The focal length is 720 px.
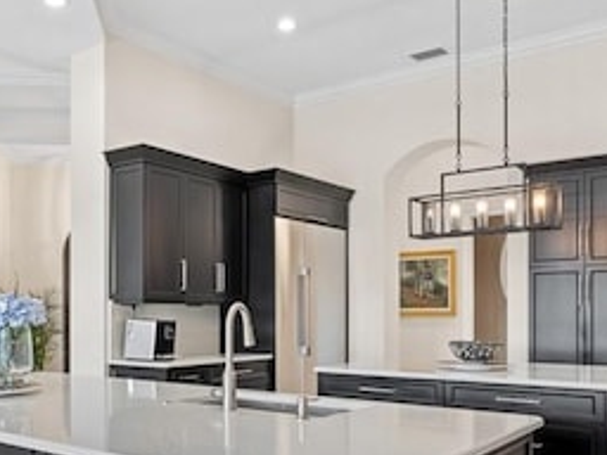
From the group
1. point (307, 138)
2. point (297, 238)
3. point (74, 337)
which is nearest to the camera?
point (74, 337)

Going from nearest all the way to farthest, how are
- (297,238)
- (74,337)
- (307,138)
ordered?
1. (74,337)
2. (297,238)
3. (307,138)

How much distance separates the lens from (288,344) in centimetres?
612

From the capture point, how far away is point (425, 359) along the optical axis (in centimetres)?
891

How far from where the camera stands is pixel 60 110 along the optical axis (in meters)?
7.69

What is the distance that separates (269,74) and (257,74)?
11cm

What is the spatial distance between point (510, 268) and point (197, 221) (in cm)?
265

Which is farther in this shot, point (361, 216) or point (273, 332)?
point (361, 216)

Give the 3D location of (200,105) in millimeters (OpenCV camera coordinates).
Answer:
(-921, -1038, 6450)

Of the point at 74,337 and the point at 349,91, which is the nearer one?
the point at 74,337

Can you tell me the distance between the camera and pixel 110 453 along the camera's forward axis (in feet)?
5.95

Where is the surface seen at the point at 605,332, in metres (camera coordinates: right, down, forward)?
(2.31, 0.84, 5.74)

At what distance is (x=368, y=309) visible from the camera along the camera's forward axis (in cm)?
699

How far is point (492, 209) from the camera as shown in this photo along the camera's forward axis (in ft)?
15.5

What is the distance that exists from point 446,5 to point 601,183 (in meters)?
1.80

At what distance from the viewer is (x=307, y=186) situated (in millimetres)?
6487

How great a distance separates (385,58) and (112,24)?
7.84 ft

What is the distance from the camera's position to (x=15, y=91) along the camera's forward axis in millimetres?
7016

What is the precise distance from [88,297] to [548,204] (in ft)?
10.7

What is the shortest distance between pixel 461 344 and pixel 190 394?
2.04 metres

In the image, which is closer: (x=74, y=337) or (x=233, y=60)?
(x=74, y=337)

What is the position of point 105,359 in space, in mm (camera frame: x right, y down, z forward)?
(-1469, 973, 5163)

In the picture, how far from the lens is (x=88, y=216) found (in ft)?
17.6
